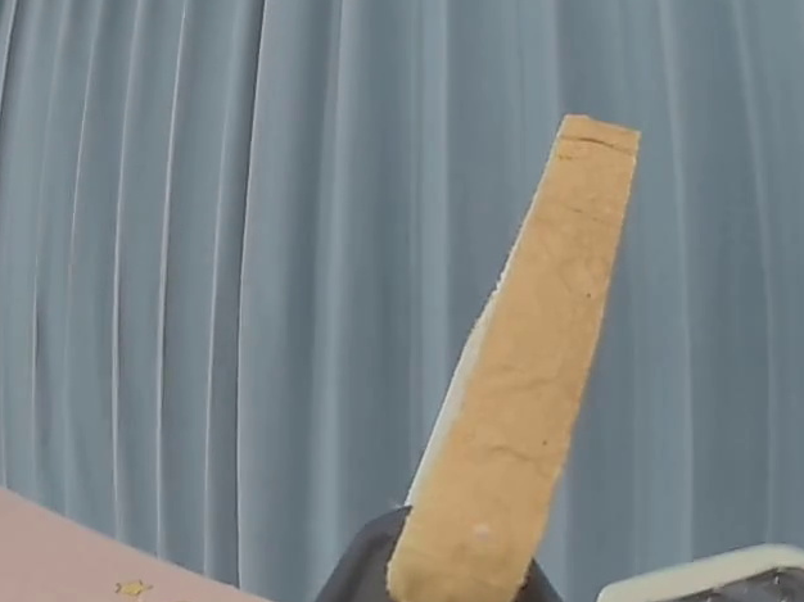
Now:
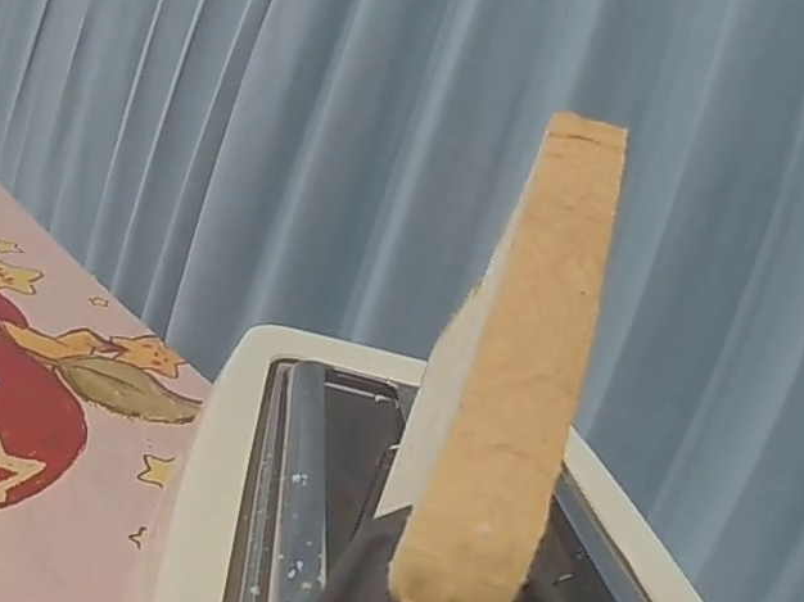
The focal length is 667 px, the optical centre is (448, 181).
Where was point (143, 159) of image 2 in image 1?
[150, 433]
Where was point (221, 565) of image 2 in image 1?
out of view
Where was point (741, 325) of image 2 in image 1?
[785, 395]
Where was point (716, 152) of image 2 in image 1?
[709, 263]
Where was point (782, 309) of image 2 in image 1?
out of view
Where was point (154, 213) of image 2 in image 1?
[183, 483]
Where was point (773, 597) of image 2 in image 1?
out of view
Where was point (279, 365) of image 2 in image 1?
out of view
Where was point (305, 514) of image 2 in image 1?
out of view
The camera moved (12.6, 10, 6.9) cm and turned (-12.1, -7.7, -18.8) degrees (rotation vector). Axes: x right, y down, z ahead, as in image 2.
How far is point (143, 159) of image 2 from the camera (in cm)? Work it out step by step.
In image 1: (150, 433)
Lens distortion: too large to triangulate
Depth ≈ 144.6 cm
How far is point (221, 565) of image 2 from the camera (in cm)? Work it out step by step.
In image 1: out of view, so can't triangulate
Depth ≈ 11.8 cm
